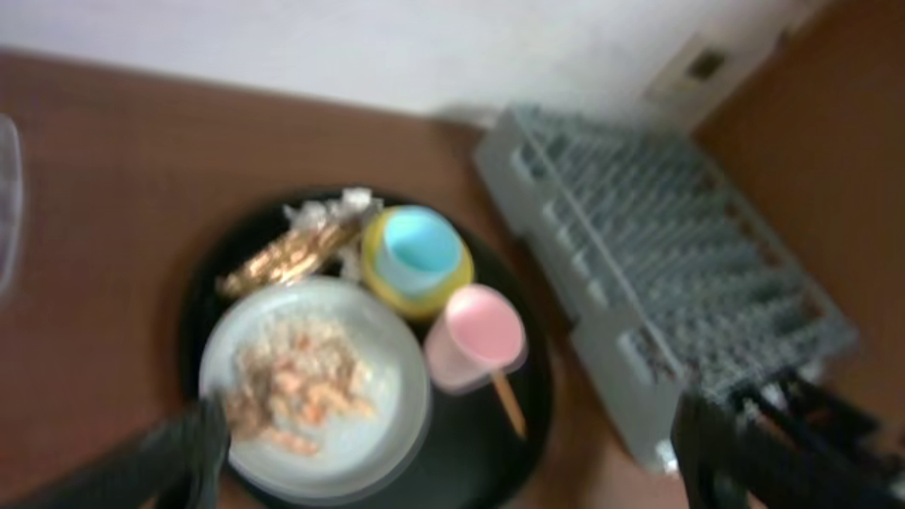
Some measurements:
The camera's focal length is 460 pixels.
can u tell if the round tray near (470, 468) is left or right of gripper
Reply in plain English.
The answer is right.

how far ahead along the gripper direction is the round tray near (470, 468)
Reply in plain English.
About 21.6 cm.

What's the end-effector-frame vertical offset between the gripper's line and the round tray near (470, 468)? Reply in plain English.
Looks like 28.3 cm down.

